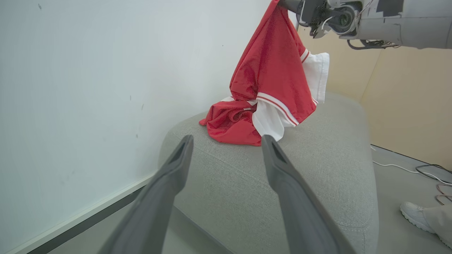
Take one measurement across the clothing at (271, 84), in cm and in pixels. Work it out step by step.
Real span ≈ 19.9 cm
Opposite edges: (237, 64), (314, 110)
Apparent span = sqrt((314 - 237)^2 + (110 - 64)^2) = 90 px
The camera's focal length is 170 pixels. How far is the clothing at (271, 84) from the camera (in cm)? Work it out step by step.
Distance from the camera = focal length * real span / apparent span = 170 * 19.9 / 90 = 37.6 cm
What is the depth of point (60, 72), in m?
0.346
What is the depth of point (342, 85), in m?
1.227
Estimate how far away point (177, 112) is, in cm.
66.6
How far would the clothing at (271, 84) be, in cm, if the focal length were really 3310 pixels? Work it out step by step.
Distance from the camera = focal length * real span / apparent span = 3310 * 19.9 / 90 = 731.9 cm
